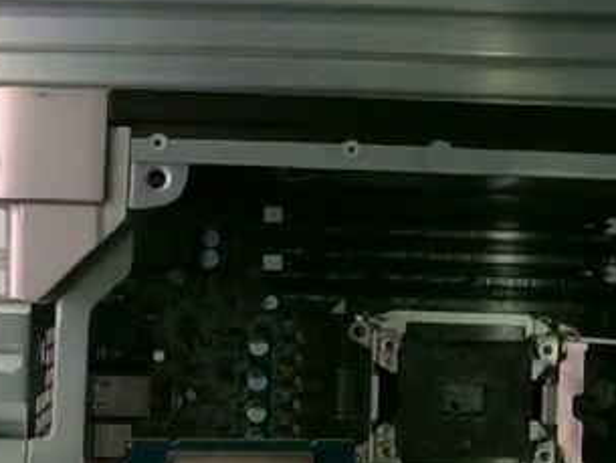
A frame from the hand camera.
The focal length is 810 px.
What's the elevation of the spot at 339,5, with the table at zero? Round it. 0 inches.
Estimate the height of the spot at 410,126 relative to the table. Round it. 7 inches.
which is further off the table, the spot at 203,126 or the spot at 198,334 The spot at 203,126.
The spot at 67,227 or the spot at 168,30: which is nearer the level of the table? The spot at 168,30.
